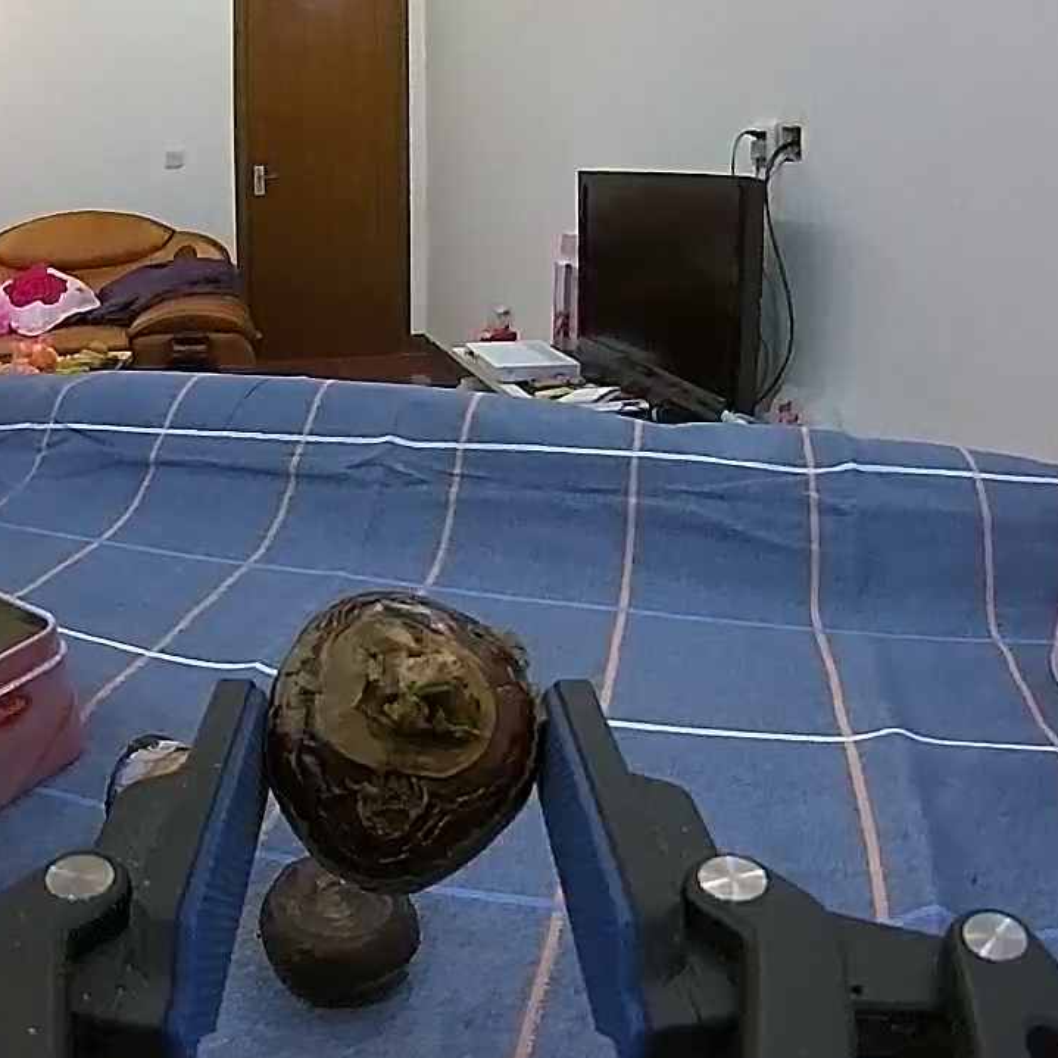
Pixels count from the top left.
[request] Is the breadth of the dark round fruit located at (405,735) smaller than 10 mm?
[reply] no
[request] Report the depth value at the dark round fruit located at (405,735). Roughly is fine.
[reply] The z-distance from the camera to the dark round fruit located at (405,735) is 108 mm.
